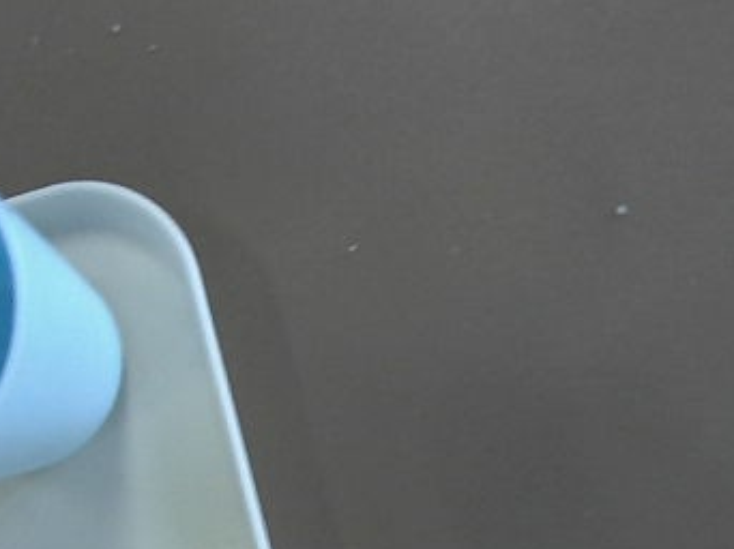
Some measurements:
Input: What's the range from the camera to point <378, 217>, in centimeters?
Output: 27.3 centimeters
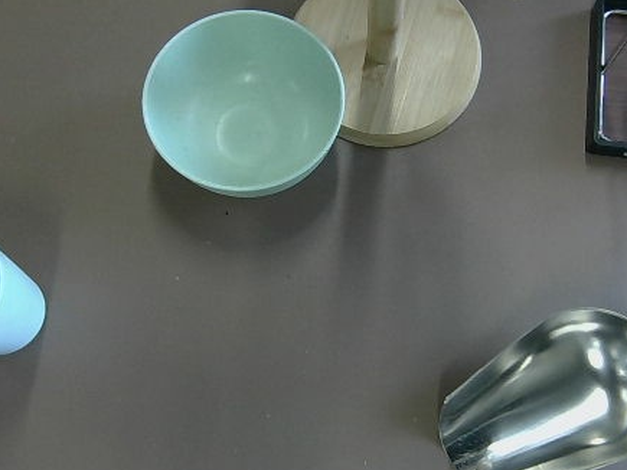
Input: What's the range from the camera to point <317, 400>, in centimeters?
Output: 45.0 centimeters
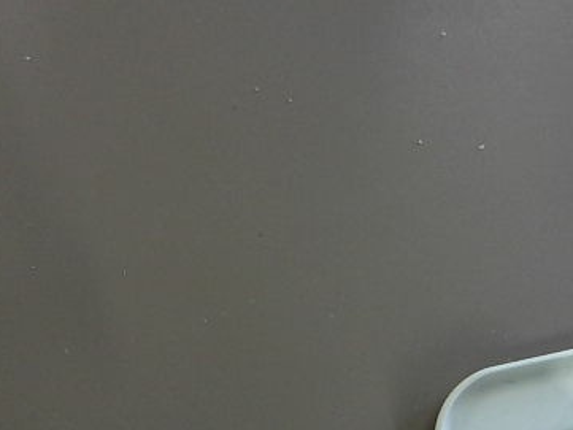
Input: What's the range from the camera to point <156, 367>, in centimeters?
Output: 33.7 centimeters
